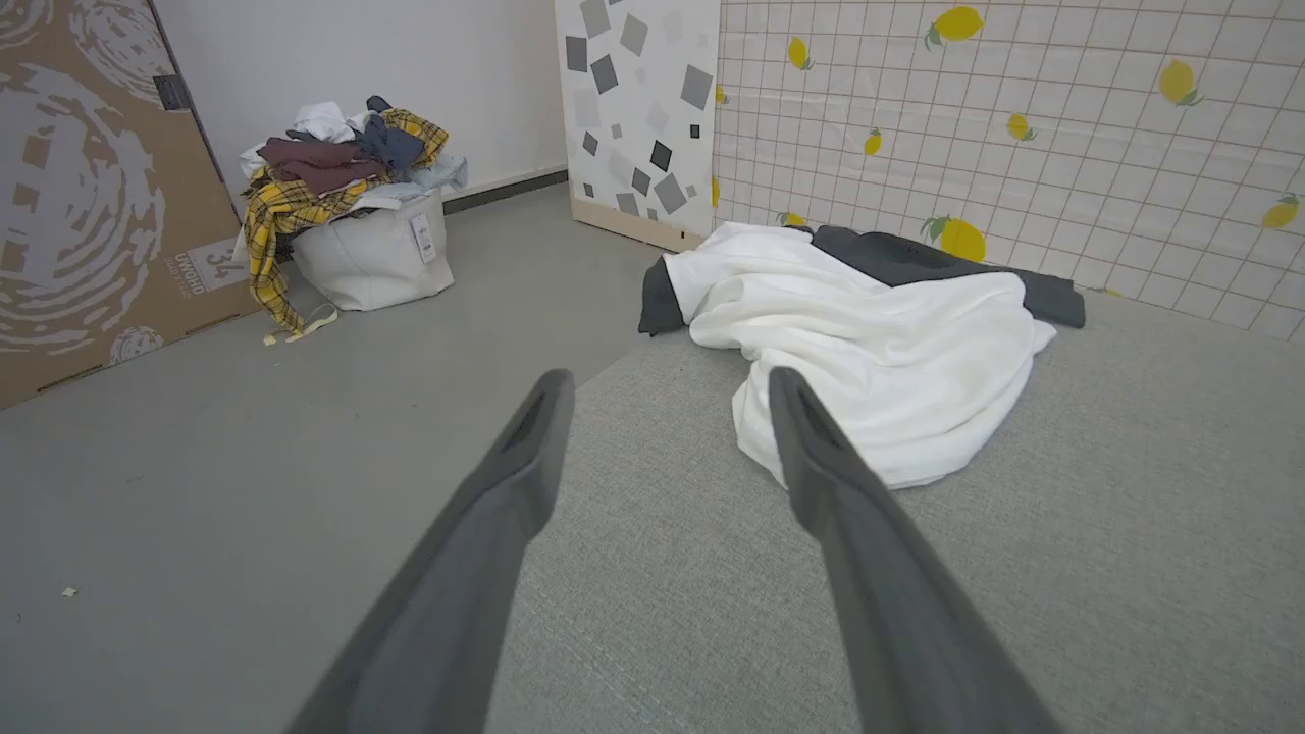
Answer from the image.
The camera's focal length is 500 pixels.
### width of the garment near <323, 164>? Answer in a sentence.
A grasp on the garment near <323, 164> requires a jaw opening of about 10.3 cm.

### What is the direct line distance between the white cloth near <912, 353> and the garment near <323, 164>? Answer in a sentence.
distance from the white cloth near <912, 353> to the garment near <323, 164> is roughly 115.4 cm

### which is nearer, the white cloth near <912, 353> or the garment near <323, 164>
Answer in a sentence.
The nearer to the camera, of the white cloth near <912, 353> and the garment near <323, 164>, is the white cloth.

